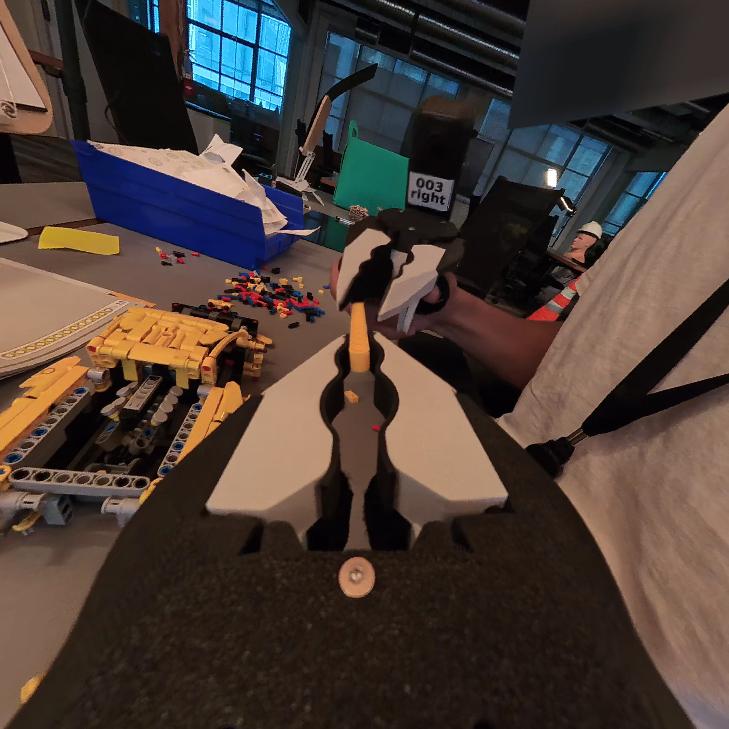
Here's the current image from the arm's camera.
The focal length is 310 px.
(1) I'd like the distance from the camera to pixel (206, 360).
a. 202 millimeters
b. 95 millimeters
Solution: a. 202 millimeters
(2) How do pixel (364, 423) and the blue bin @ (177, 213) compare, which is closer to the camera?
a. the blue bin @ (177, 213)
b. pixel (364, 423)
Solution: b. pixel (364, 423)
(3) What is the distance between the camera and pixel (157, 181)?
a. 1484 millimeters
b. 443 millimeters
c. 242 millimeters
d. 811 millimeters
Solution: b. 443 millimeters
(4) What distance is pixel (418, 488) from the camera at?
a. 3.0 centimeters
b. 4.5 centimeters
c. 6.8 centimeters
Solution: c. 6.8 centimeters
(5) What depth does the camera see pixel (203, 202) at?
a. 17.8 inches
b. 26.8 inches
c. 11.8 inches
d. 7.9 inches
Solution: a. 17.8 inches
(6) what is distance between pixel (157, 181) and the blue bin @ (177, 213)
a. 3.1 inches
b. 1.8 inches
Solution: b. 1.8 inches
